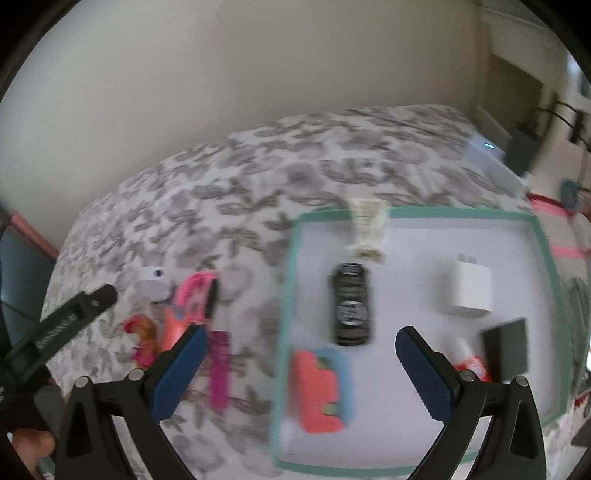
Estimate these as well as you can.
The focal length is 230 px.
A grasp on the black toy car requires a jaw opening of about 2.7 cm.
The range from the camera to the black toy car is 18.9 cm.
